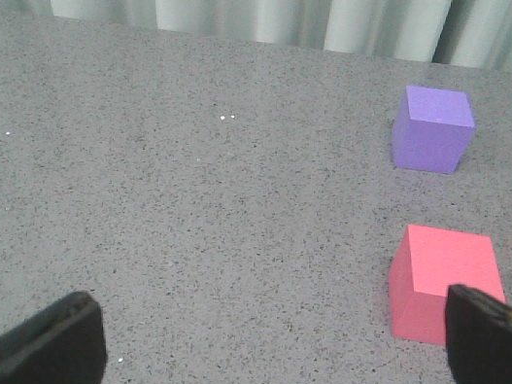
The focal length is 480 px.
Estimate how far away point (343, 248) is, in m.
0.41
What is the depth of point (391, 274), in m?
0.38
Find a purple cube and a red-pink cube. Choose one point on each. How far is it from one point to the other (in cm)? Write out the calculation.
Purple cube: at (434, 123), depth ≈ 44.3 cm
Red-pink cube: at (434, 258), depth ≈ 32.9 cm
Gap in the image plane ≈ 11.9 cm
Depth gap = 44.3 - 32.9 = 11.4 cm
Straight-line distance = √(gap in the image plane² + depth gap²) = √(11.9² + 11.4²) = 16.5 cm
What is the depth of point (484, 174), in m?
0.49
